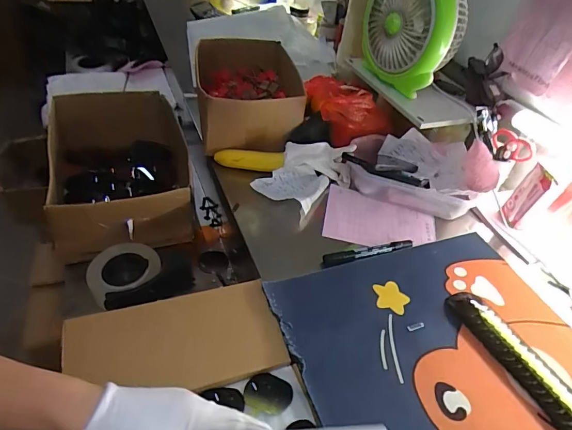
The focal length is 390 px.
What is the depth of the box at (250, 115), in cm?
93.7
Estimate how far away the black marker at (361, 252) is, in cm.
66.6
